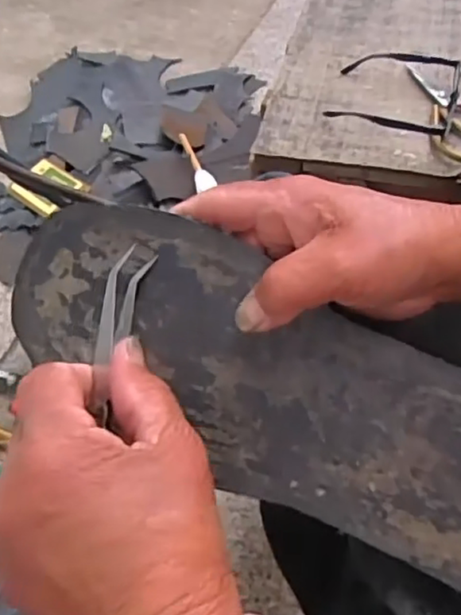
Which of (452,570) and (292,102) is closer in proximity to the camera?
(452,570)

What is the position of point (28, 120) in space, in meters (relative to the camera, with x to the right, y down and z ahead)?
(-0.341, -0.315, 1.021)

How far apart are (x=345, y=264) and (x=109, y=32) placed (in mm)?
1076

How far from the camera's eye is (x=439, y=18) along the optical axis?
2.531 ft

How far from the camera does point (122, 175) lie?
937 mm

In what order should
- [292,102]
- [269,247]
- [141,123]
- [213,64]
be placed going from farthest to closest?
[213,64] > [141,123] > [292,102] > [269,247]

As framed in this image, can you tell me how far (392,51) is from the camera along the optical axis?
0.761 m

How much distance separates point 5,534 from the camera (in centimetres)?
24.0

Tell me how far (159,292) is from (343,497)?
12.3cm

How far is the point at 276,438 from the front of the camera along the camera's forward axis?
0.301 m

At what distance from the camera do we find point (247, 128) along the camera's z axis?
3.262ft

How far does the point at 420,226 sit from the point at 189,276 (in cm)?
11.1

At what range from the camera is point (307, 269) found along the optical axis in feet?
0.890

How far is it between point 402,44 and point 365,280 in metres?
0.620

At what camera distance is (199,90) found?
1.055 m

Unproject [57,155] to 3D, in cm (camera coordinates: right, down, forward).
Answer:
(-28.2, -24.9, 99.8)

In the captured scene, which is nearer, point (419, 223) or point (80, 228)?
point (419, 223)

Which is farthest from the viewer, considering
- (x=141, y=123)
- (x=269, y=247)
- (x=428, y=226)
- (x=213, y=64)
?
(x=213, y=64)

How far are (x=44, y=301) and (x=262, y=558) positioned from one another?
21.7 cm

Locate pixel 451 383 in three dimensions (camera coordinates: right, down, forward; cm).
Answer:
(9.9, 3.2, 29.0)

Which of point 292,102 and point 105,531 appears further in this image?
point 292,102

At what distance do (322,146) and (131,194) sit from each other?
33.5 cm

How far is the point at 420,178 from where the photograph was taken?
65.9cm
